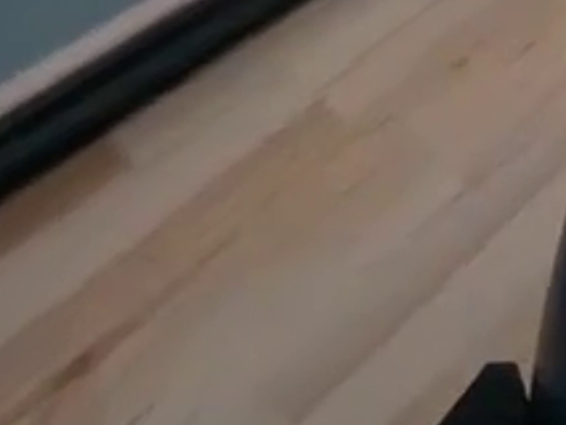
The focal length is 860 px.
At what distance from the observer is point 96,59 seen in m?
0.350

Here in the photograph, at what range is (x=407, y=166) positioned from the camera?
0.359m

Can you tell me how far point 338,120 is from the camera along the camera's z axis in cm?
36.6

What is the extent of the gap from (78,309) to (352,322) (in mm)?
97

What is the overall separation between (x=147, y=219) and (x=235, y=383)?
7.2cm

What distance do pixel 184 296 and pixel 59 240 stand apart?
4.9 cm

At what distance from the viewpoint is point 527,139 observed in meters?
0.369

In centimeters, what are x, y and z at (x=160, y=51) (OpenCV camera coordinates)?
(-4.4, -6.1, 35.3)

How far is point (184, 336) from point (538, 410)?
246mm

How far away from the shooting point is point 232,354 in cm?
32.1

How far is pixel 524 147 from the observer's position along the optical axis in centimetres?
36.7

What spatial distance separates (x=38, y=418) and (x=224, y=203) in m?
0.101

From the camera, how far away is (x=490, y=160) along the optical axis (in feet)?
1.192

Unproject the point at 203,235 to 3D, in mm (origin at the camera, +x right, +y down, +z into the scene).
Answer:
(-28, 9, 340)

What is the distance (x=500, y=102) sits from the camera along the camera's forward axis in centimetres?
37.7

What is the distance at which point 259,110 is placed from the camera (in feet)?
1.199

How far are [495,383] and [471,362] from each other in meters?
0.237

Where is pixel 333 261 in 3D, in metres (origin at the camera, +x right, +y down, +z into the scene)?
(0.021, 0.019, 0.338)
